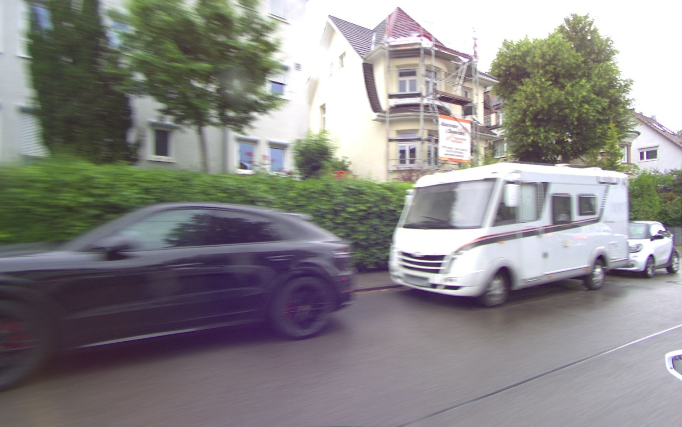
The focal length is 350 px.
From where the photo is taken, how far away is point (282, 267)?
13.8 feet

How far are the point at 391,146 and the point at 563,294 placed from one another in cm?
1183

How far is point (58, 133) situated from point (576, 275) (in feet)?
38.2

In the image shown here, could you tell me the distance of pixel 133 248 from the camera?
354cm

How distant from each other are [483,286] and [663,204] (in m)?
26.6

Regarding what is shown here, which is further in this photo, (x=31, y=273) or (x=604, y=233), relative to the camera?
(x=604, y=233)

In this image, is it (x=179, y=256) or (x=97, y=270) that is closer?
(x=97, y=270)

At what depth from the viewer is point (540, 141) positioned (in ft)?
70.2

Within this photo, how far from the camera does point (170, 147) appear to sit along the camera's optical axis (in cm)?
1061

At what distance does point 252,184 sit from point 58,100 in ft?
13.2

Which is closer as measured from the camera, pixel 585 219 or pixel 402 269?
pixel 402 269

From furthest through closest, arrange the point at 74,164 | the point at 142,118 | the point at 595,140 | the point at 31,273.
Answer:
the point at 595,140
the point at 142,118
the point at 74,164
the point at 31,273

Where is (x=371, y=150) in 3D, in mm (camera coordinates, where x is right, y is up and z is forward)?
(1475, 3287, 18280)

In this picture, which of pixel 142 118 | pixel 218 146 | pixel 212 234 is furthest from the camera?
pixel 218 146

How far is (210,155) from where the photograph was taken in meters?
11.2

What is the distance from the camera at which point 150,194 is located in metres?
6.75

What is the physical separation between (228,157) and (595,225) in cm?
1049

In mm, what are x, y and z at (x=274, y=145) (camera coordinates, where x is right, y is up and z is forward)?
(-2576, 2552, 13078)

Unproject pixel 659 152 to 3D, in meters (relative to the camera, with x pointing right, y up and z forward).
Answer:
(30.05, 5.76, 33.27)

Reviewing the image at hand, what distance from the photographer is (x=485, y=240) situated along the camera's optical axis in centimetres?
594

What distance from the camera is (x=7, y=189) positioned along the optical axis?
570cm

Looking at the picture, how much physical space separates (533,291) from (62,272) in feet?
25.5

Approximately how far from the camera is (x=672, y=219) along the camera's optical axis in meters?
22.8
